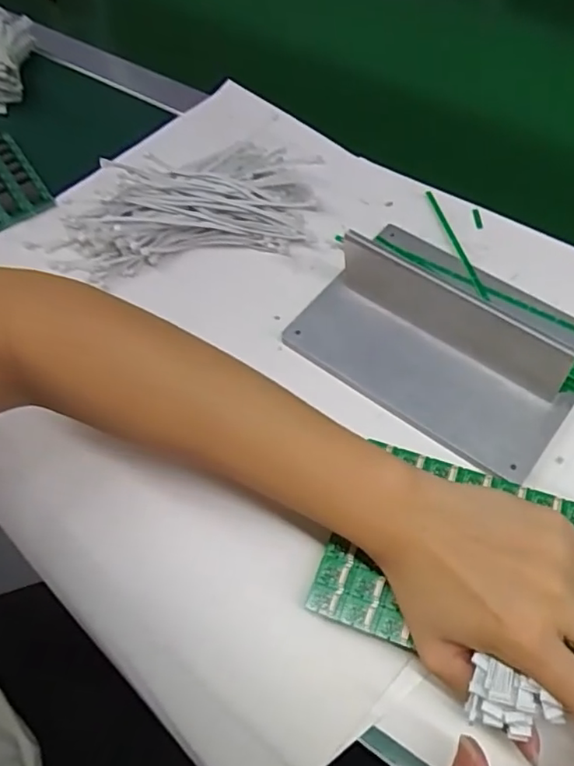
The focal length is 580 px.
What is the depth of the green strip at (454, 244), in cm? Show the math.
Edge pixels: (425, 191), (486, 299)
Actual size ≈ 9.9 cm
Size in pixels = sqrt((486 - 425)^2 + (299 - 191)^2) = 124 px
Depth = focal length * actual size / size in pixels = 580 * 9.9 / 124 = 46.3 cm
